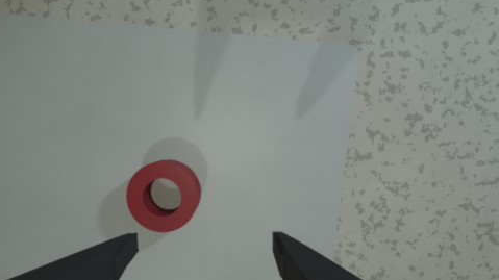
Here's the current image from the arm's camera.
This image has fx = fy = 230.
1. Please estimate how far the roll of tape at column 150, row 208 lies ahead of the gripper tips along its pointing axis.
approx. 63 mm
2. Please tell me how far I should go up or down in the tool frame to center on the spot at column 395, row 273.
down by 67 mm
3. my fingertips and the spot at column 26, row 4, less than 100 mm apart? Return a boolean.
false
4. After going 37 mm forward, am I still short of the spot at column 214, row 185? Return a boolean.
true
5. Along the approach vector, what's the offset from the TCP to the spot at column 395, row 273?
approx. 72 mm
6. State the lateral offset of the roll of tape with respect to the gripper tips.
left by 54 mm
